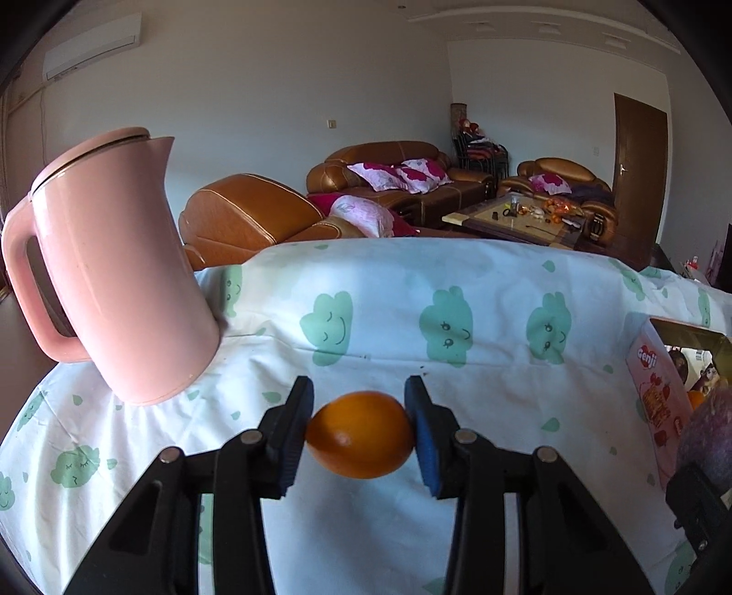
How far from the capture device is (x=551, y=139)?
267.0 cm

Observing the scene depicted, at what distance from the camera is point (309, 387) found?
110 mm

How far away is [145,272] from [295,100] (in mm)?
2588

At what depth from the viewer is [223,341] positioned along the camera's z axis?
0.251 m

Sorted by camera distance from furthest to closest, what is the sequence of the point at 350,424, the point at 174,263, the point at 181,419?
the point at 174,263
the point at 181,419
the point at 350,424

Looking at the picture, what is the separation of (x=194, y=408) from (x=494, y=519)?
21.1cm

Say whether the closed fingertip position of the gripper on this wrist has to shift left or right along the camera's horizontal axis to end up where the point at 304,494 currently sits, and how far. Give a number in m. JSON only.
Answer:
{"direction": "left", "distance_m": 0.029}

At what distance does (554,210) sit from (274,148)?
227.0 centimetres

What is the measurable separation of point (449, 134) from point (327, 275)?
4.504 metres

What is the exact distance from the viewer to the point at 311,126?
7.032 feet

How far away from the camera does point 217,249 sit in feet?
3.975

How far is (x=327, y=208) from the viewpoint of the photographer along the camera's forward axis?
1.253 m

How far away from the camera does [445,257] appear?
0.735 ft

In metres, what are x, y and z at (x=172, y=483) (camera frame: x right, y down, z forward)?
(-0.048, 0.044, 0.051)

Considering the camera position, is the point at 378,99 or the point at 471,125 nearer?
the point at 378,99

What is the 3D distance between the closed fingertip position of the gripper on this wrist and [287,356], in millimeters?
107

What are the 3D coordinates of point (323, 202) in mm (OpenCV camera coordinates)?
(-167, -530, 1268)

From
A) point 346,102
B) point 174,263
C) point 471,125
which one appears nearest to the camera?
point 174,263

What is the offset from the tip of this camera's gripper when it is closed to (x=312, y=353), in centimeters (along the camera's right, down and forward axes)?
(-3.7, -0.2, 9.9)

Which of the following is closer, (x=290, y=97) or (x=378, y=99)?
(x=290, y=97)

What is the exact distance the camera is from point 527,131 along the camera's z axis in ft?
9.360

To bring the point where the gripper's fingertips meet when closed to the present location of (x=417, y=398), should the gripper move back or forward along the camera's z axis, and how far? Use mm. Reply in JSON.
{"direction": "back", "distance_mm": 32}

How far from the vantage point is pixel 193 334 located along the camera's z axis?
0.216 meters

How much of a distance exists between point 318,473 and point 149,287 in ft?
0.585

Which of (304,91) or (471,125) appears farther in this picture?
(471,125)

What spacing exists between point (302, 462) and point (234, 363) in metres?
0.110

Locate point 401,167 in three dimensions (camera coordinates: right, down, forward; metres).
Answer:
(0.424, -1.404, 2.413)
